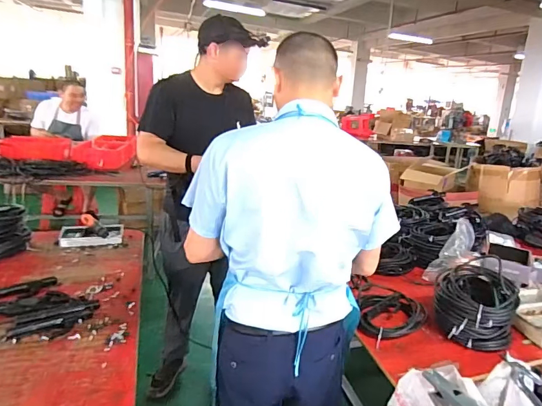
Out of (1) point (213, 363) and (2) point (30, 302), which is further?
(2) point (30, 302)

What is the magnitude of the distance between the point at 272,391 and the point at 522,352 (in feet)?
2.348

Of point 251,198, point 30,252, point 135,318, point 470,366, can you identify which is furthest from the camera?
point 30,252

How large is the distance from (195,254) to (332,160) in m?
0.413

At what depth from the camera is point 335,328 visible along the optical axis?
39.83 inches

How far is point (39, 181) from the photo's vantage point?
2.516 m

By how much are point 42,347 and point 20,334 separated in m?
0.076

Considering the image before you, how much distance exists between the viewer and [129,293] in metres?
1.360

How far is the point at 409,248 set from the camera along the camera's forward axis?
5.428ft

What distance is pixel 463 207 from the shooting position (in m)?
1.800

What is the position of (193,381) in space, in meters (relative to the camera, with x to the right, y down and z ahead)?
(-0.356, 0.850, 1.982)

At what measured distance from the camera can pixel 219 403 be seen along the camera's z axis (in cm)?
111.9

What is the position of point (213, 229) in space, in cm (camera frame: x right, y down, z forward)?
(-12.7, 6.1, 94.3)

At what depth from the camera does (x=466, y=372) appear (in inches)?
39.50

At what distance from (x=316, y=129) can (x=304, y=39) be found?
20.3 cm

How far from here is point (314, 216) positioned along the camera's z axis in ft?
2.753

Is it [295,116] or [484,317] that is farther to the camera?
[484,317]

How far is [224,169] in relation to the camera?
849mm

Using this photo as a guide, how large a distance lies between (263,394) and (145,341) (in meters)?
1.437

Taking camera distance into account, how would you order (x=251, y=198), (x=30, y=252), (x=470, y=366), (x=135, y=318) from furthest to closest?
(x=30, y=252), (x=135, y=318), (x=470, y=366), (x=251, y=198)

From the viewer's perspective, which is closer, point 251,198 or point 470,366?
point 251,198

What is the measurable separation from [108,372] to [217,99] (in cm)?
107.3

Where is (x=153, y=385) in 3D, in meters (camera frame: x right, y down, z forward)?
(-0.540, 0.858, 1.980)
